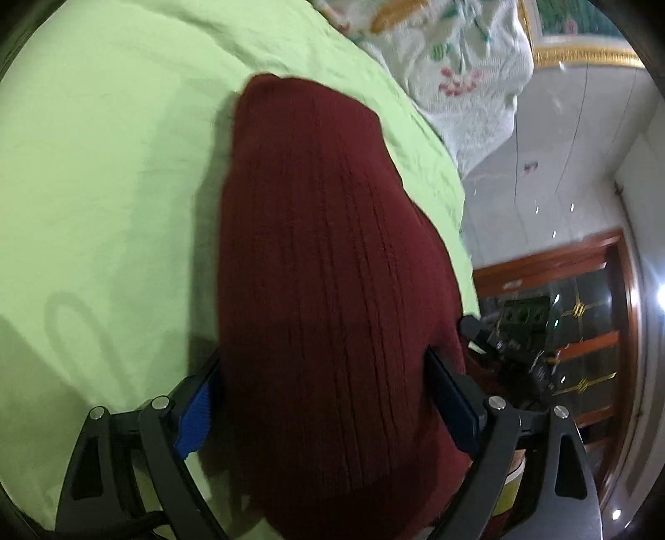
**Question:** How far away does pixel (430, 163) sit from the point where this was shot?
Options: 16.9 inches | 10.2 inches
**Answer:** 16.9 inches

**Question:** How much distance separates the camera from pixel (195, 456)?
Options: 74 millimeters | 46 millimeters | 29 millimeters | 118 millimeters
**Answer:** 74 millimeters

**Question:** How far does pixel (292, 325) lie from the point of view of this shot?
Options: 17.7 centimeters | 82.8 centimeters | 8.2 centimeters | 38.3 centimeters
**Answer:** 8.2 centimeters

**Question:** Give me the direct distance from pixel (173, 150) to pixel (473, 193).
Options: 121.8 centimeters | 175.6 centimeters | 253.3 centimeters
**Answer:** 175.6 centimeters

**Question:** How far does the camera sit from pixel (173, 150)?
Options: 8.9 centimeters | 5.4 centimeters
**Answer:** 8.9 centimeters

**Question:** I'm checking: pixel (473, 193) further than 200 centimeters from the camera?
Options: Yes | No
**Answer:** No

